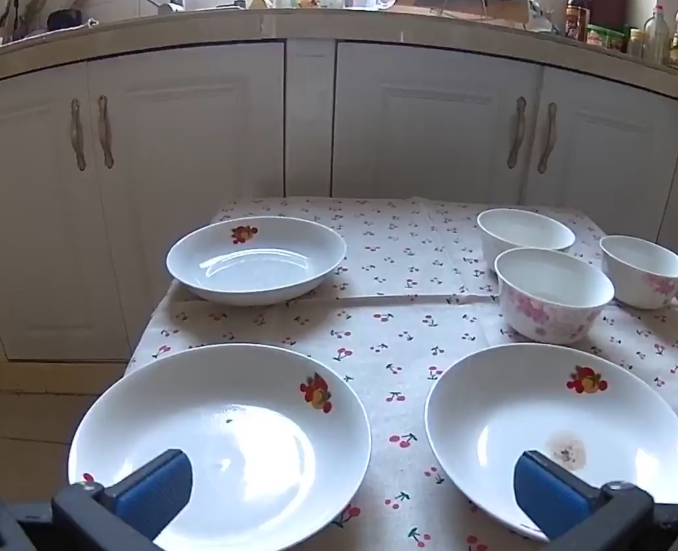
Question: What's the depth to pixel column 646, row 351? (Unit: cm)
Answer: approximately 39.3 cm

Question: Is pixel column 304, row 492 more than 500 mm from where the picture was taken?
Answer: no

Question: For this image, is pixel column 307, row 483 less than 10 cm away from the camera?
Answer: no

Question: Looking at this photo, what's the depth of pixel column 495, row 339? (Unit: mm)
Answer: approximately 411 mm

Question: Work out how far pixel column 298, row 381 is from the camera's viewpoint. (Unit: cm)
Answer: approximately 32.8 cm

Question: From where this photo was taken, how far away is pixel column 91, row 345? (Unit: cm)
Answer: approximately 104.4 cm

